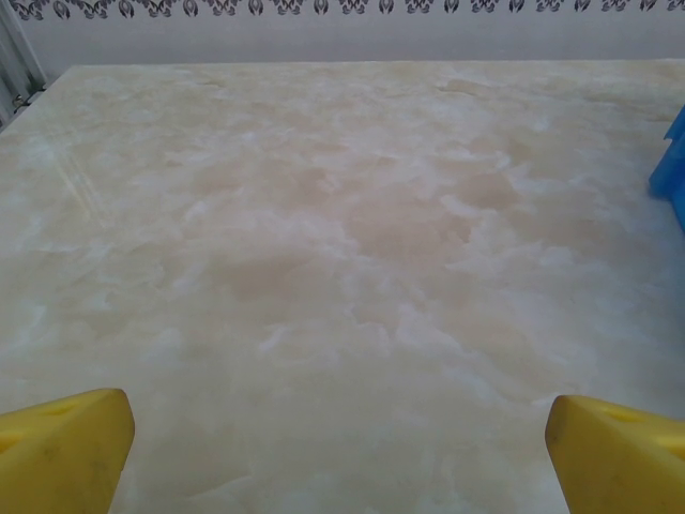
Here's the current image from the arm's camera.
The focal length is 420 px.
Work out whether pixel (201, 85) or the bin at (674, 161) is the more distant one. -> pixel (201, 85)
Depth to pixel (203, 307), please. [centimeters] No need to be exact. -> 20
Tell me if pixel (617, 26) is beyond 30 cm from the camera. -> Yes
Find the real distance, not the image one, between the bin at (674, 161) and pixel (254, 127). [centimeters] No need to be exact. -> 27
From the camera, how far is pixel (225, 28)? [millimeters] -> 399
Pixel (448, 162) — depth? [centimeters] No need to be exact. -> 29
